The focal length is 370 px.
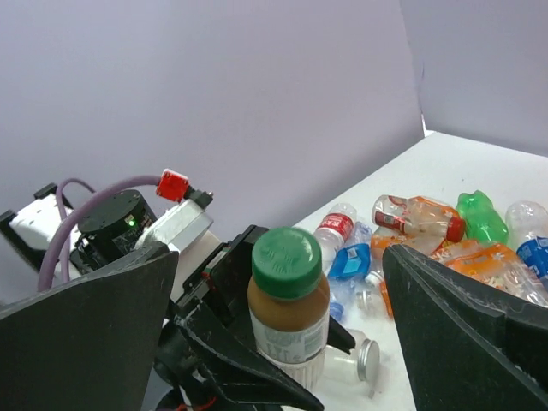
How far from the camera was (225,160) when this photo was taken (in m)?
0.786

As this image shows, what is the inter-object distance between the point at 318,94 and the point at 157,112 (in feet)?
1.163

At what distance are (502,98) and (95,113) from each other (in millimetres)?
801

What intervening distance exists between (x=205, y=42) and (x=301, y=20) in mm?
210

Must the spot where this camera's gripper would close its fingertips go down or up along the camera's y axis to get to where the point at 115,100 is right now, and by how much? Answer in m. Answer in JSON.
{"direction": "up", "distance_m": 0.201}

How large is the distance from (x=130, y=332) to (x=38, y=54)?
0.636 meters

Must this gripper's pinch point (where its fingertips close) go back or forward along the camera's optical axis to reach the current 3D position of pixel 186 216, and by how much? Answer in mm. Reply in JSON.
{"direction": "forward", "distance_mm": 91}

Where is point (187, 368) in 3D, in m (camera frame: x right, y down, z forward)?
(-0.111, 0.212, 0.485)

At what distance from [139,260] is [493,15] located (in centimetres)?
82.4

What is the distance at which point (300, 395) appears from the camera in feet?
0.838

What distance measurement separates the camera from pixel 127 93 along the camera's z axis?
66.0 cm

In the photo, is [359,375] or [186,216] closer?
[186,216]

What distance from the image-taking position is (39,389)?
70mm

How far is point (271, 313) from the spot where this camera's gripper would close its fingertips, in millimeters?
78

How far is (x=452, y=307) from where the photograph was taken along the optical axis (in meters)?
0.090

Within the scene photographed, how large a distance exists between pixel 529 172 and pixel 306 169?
0.463m

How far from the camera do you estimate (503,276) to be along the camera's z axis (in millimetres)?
463

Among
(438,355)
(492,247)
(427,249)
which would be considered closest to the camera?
(438,355)

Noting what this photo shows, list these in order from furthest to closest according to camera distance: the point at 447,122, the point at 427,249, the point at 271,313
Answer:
1. the point at 447,122
2. the point at 427,249
3. the point at 271,313

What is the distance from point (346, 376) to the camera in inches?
20.61

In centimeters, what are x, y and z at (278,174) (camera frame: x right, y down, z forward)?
(1.2, -7.2, 85.5)

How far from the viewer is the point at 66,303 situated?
0.277 ft

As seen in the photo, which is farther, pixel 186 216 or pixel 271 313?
pixel 186 216

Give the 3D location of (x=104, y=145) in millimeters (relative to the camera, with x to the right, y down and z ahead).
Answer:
(-302, -108, 672)

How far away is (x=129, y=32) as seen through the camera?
628mm

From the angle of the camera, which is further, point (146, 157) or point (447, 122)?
point (447, 122)

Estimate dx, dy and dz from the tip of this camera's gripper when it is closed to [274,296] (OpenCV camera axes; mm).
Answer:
(-1, 32, 56)
